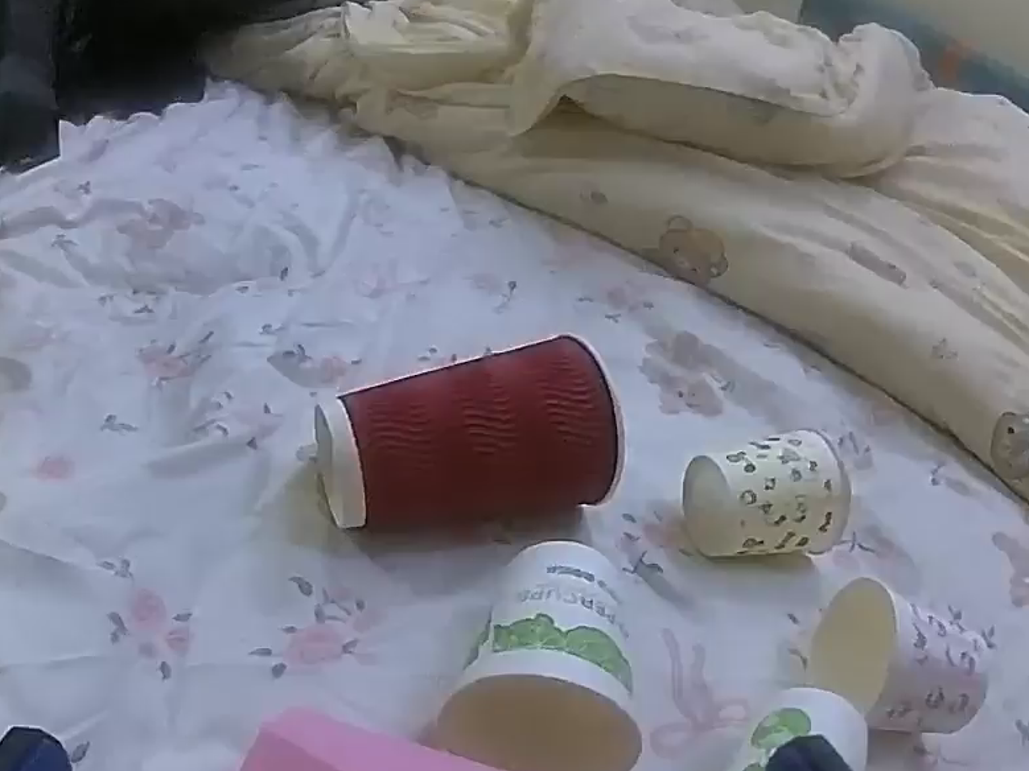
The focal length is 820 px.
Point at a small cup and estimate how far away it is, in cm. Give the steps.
Pixel: (538, 704)
Opposite edges: (481, 632), (631, 702)
Span in the image = √((631 − 481)² + (702 − 632)²) = 166 px
Real span ≈ 5.8 cm
Depth = focal length × real span / span in the image = 820 × 5.8 / 166 = 28.7 cm
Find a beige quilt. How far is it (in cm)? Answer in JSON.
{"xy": [912, 227], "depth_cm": 59.7}
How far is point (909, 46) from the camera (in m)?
0.71
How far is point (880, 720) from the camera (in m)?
0.30
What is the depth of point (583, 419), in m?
0.35
